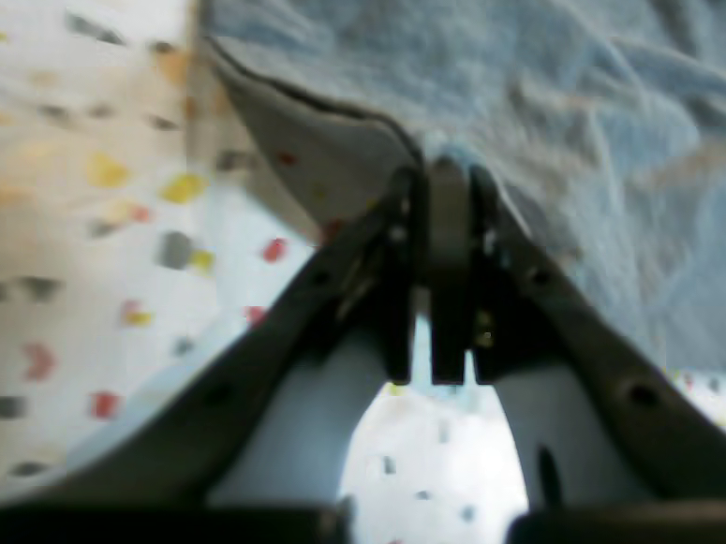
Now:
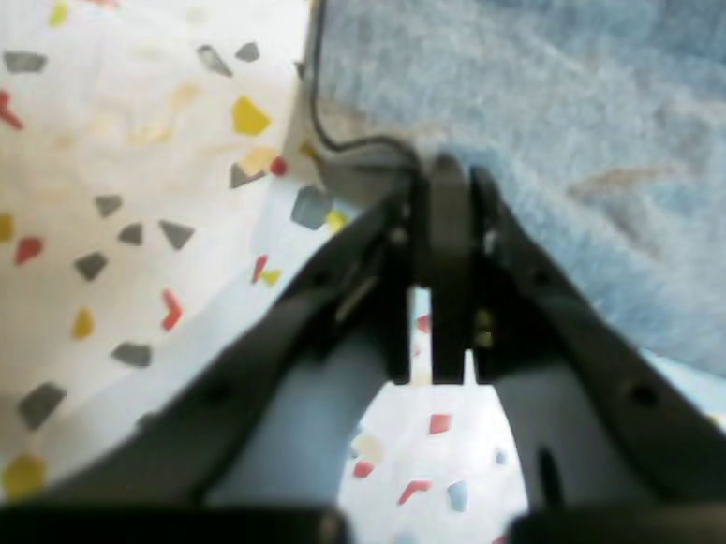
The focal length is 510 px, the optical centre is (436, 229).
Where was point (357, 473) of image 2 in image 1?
hidden
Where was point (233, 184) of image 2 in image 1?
[98, 236]
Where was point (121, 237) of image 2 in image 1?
out of view
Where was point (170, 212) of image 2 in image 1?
[32, 267]
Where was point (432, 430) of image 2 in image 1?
hidden
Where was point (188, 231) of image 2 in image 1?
[54, 283]
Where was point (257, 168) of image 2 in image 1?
[121, 218]
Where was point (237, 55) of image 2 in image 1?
[90, 113]
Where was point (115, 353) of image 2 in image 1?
out of view
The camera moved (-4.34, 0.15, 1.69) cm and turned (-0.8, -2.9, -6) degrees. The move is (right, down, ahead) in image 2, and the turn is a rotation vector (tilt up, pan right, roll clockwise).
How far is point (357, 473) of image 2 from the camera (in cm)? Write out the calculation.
Match in image 1: hidden, so can't triangulate
Estimated depth ≈ 16.6 cm
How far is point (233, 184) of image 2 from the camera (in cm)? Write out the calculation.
Match in image 1: (98, 236)
Lens distortion: small
Corrected for the turn = (98, 236) rotated by (0.8, 2.9, 6) degrees = (135, 196)
Disparity in x = 135 - 233 = -98 px
Pixels from centre = 135 - 436 = -301 px
Depth = (focal length × move right - pixels from centre × move ahead) / disparity = (510 × (-4.34) - (-301) × 1.69) / (-98) = (-2213.4 - (-508.69)) / (-98) = -1704.71 / (-98) = 17.4 cm
